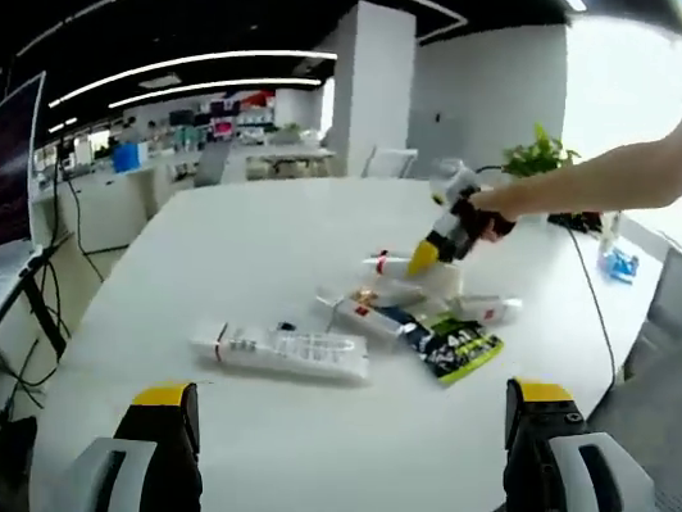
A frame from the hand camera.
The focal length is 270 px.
Question: How far is pixel (x=510, y=311) from where the picture was taken?
A) 15.5 centimetres B) 75.0 centimetres C) 7.1 centimetres D) 34.1 centimetres
Answer: D

Question: How far is pixel (x=285, y=171) from where the picture was taken?
A) 410.0 centimetres B) 1922.8 centimetres C) 1148.7 centimetres D) 686.3 centimetres
Answer: A

Question: How far is pixel (x=186, y=413) from where the picture was taken?
A) 2.1 centimetres B) 3.9 centimetres C) 13.5 centimetres D) 7.3 centimetres
Answer: D

Question: How far is pixel (x=489, y=344) from where the picture was taken?
A) 29.1 centimetres B) 49.3 centimetres
Answer: A

